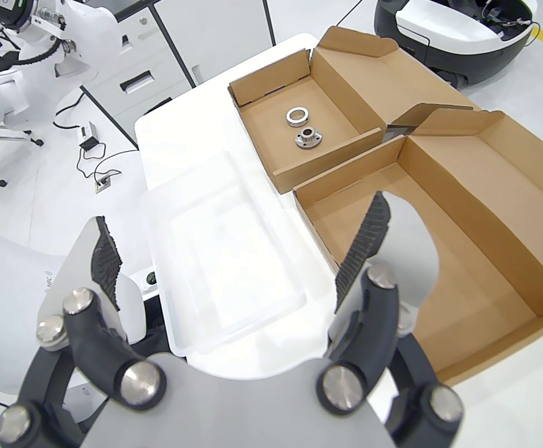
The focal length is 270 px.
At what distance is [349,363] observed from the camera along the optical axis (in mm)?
66

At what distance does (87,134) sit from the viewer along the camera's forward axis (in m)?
1.94

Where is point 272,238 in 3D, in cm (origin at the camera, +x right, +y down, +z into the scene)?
(-0.3, 2.7, 49.8)

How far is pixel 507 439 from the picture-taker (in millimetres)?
325

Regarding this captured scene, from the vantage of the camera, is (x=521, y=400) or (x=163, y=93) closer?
(x=521, y=400)

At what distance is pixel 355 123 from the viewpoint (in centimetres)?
55.7

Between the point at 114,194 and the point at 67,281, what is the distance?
1881 mm

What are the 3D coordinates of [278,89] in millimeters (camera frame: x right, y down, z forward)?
(15, -349, 669)

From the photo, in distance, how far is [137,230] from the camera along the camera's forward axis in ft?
4.91

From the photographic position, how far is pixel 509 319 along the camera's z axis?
37.2 cm

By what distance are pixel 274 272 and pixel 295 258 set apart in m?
0.04

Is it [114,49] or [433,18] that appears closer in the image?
[114,49]

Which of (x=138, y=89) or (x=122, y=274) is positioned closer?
(x=122, y=274)

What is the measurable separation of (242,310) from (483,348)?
341 millimetres

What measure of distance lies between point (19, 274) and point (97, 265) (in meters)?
0.39

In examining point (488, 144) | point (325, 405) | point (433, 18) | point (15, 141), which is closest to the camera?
point (325, 405)

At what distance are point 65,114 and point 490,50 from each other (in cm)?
321.6

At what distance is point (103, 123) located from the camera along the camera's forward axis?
6.769 feet

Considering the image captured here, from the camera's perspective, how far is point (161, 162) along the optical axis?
25.78 inches

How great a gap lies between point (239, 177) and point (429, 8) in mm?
1461

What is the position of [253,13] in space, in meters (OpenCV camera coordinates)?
(-0.066, -0.758, 0.885)

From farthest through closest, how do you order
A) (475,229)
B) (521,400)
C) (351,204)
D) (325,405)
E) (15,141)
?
1. (15,141)
2. (351,204)
3. (475,229)
4. (521,400)
5. (325,405)

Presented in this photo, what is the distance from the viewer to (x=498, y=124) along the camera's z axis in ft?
1.74
